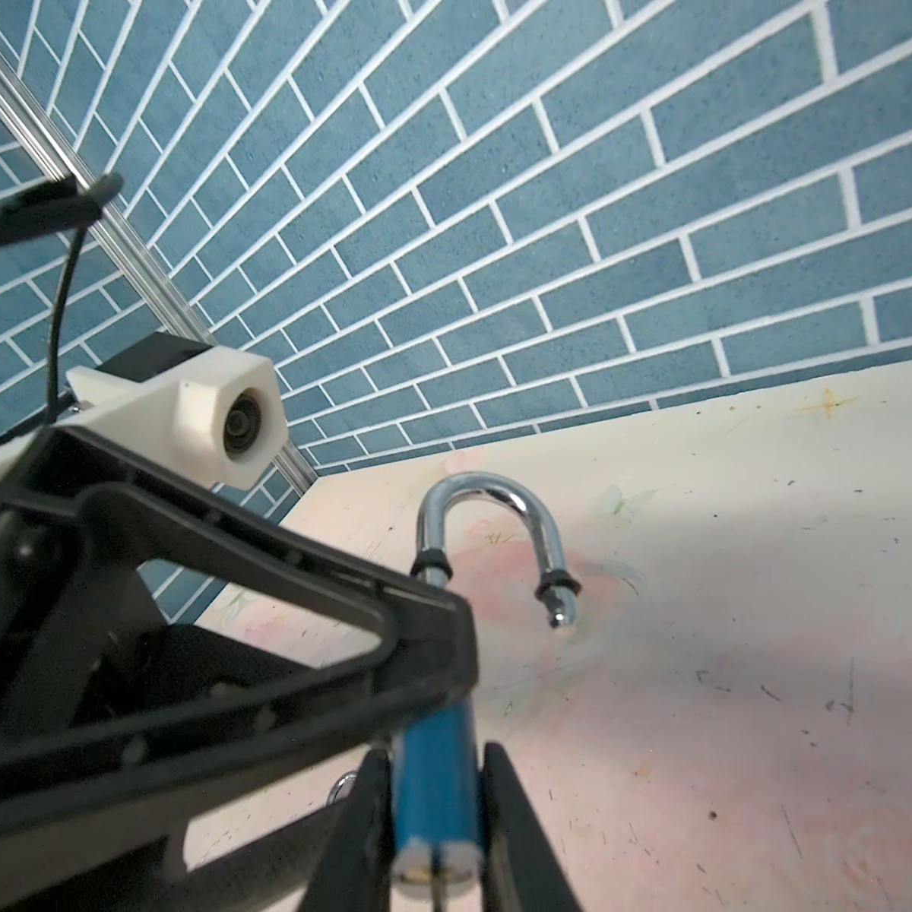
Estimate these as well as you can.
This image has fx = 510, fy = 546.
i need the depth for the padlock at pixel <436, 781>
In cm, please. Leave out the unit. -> 7.7
